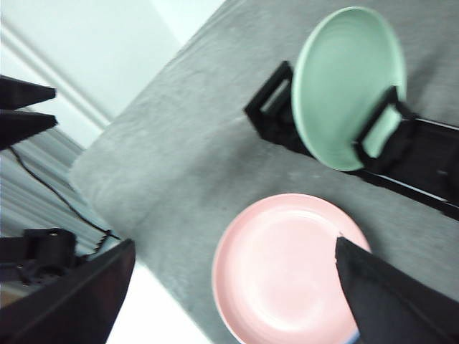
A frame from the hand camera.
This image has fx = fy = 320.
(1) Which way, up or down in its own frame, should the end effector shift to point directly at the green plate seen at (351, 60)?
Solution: Up.
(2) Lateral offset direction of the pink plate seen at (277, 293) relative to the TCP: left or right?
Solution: Right.
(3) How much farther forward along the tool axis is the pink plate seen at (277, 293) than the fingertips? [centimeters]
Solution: Approx. 22.1 cm.
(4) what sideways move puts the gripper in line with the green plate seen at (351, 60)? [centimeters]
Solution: 14.9 cm right.
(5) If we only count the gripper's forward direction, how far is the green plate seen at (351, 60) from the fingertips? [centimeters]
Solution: Approx. 33.4 cm.
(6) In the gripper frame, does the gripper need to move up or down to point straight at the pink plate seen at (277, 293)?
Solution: Down.
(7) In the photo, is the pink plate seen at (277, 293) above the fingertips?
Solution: No.
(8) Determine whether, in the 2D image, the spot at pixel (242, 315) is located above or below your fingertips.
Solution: Below.
